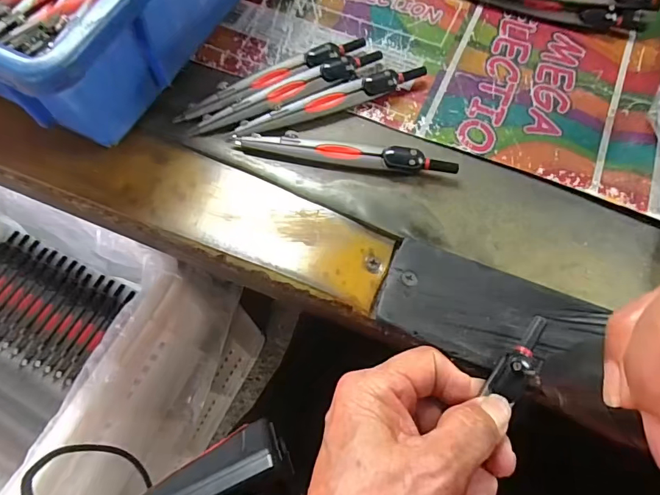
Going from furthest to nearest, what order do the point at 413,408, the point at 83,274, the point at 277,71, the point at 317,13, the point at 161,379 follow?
the point at 83,274 → the point at 161,379 → the point at 317,13 → the point at 277,71 → the point at 413,408

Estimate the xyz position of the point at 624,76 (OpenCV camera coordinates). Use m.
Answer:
(0.195, -0.113, 0.288)

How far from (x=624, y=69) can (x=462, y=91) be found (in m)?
0.11

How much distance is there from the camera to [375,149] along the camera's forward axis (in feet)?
0.83

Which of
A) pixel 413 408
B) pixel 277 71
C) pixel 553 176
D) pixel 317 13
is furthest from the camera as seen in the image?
pixel 317 13

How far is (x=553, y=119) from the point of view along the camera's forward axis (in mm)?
273

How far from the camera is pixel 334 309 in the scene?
0.24 m

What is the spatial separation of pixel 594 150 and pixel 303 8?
0.714ft

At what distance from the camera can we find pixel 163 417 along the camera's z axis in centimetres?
46.5

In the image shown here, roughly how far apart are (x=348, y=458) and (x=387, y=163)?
157 millimetres

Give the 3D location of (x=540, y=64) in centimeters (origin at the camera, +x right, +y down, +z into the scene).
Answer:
(14.1, -12.2, 29.2)

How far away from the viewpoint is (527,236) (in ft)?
0.80

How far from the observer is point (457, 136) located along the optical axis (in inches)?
10.58

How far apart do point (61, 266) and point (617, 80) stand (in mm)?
603

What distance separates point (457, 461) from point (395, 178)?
0.500 ft

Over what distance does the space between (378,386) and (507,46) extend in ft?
0.82

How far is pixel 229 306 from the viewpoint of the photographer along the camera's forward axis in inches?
18.08

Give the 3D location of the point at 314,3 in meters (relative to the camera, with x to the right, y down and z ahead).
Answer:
(-0.011, -0.176, 0.315)

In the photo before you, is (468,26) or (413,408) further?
(468,26)

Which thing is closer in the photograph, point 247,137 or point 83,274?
point 247,137

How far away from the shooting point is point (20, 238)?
572 millimetres

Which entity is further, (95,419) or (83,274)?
(83,274)

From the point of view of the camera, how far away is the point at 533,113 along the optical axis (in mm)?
276
